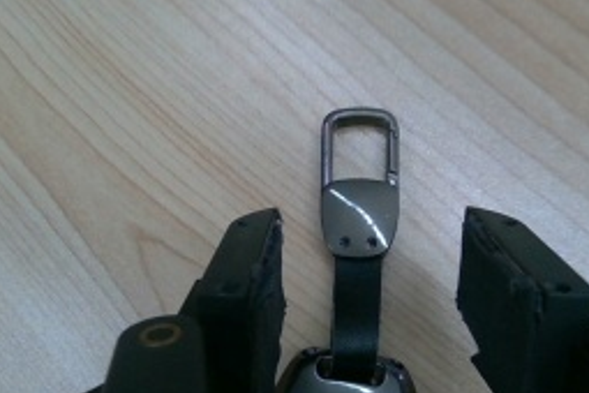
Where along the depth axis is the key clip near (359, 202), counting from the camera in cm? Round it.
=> 13
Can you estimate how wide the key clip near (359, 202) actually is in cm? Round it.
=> 2
